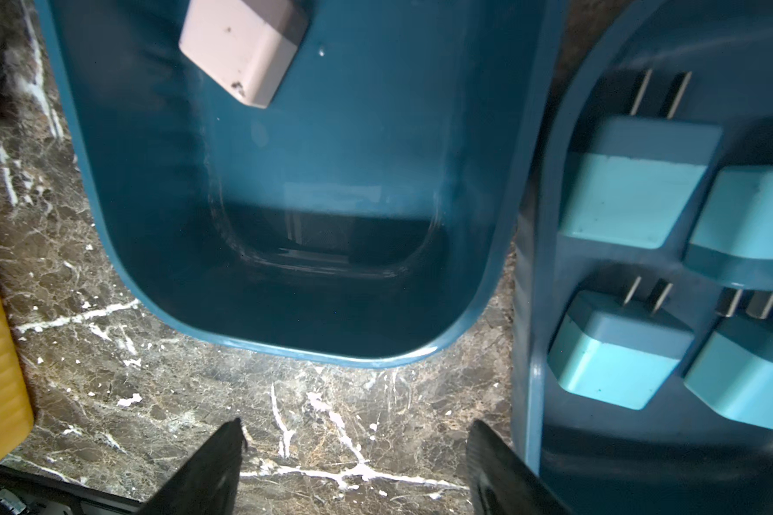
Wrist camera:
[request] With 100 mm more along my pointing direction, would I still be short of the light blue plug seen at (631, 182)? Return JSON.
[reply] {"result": false}
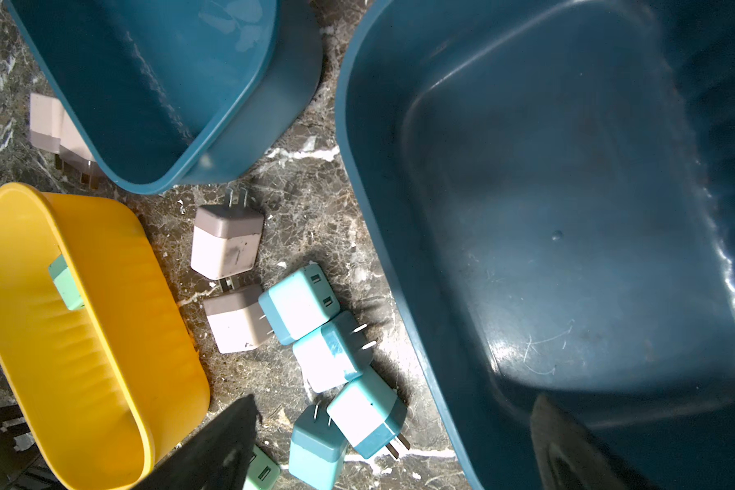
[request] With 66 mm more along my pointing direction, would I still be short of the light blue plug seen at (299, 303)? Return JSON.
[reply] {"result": true}
